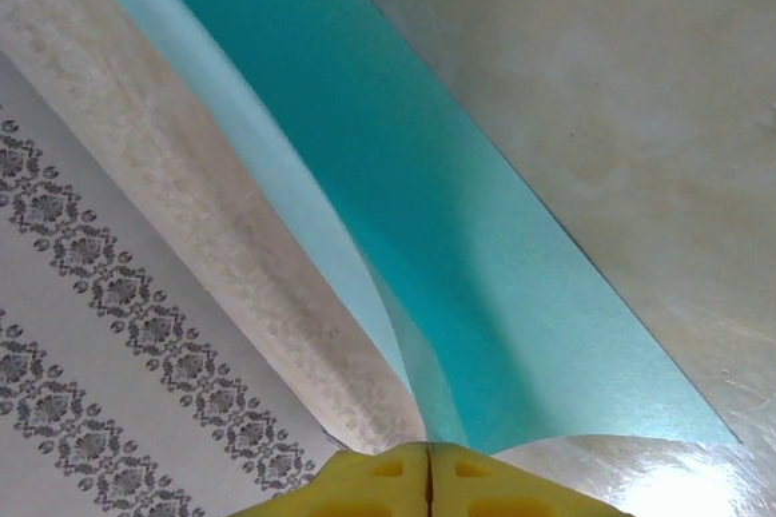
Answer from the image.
Input: Please find the distance between the turquoise paper sheet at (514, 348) and the gripper's fingertips.
[A] 0.049 metres
[B] 0.034 metres
[C] 0.070 metres
Output: [A]
